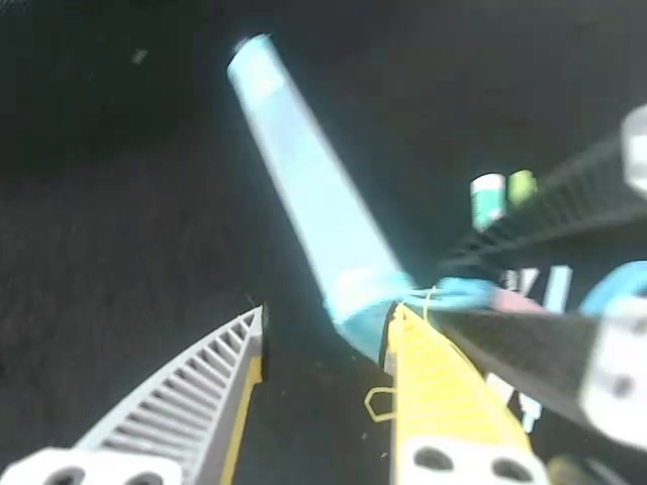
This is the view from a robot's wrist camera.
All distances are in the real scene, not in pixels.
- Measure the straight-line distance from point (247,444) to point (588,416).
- roughly 234 millimetres
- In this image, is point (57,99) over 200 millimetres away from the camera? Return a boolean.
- true
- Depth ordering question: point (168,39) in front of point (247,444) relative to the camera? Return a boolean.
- false
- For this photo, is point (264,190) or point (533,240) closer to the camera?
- point (533,240)
